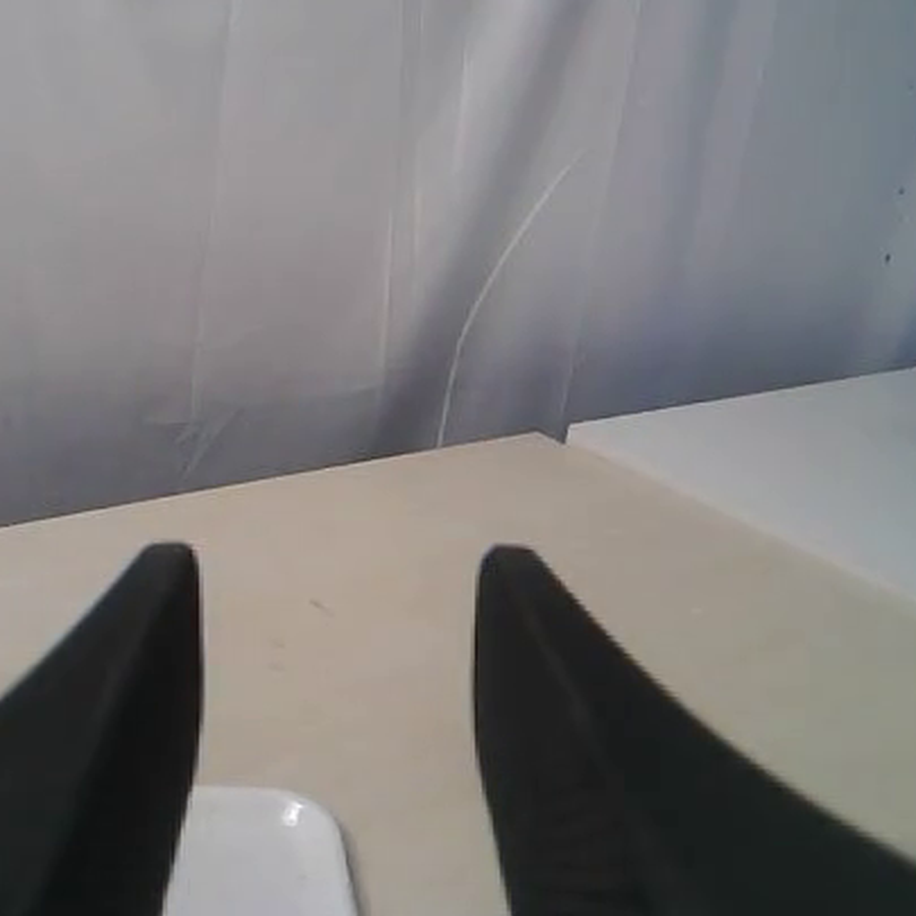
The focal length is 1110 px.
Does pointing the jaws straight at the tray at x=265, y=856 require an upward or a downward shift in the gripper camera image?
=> down
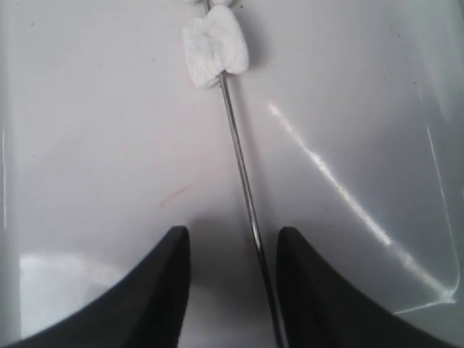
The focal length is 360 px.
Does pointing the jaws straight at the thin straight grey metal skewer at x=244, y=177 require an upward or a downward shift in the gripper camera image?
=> up
